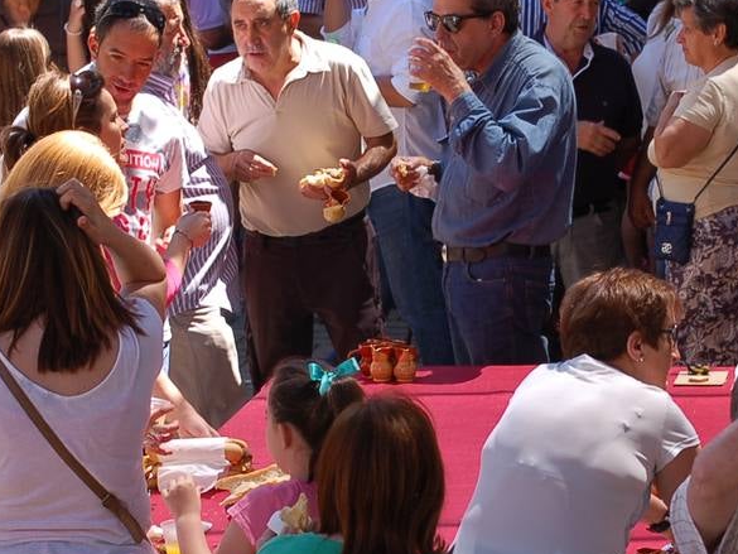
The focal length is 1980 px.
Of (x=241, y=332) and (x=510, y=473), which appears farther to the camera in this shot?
(x=241, y=332)

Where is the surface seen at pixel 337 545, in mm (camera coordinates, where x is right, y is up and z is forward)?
(-55, -466, 3431)

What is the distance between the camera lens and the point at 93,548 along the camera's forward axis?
14.0ft

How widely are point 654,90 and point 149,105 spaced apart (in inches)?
97.1

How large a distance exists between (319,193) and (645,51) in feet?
6.45

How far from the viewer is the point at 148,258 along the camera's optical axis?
4.94 metres

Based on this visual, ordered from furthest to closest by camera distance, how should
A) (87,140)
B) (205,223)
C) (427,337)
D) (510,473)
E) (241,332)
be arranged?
(241,332) > (427,337) > (205,223) > (87,140) > (510,473)

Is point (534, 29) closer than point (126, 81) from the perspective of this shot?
No

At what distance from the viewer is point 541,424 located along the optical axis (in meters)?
4.08

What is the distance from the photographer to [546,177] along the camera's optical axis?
20.4ft

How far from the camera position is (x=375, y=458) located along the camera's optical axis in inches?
134

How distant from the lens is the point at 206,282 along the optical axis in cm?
653

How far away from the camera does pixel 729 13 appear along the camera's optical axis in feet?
22.5

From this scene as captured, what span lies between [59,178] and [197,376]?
6.27ft

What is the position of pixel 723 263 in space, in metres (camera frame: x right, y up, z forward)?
(1.24, 0.05, 6.89)

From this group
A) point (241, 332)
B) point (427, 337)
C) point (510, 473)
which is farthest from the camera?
point (241, 332)

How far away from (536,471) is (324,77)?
3.03 m

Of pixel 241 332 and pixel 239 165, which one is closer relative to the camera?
pixel 239 165

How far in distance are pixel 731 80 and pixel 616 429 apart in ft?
9.92

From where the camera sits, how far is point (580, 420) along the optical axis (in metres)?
4.08

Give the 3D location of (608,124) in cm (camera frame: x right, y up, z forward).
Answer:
(93, 59, 763)

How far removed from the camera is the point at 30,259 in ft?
13.9

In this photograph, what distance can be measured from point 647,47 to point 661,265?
120 cm
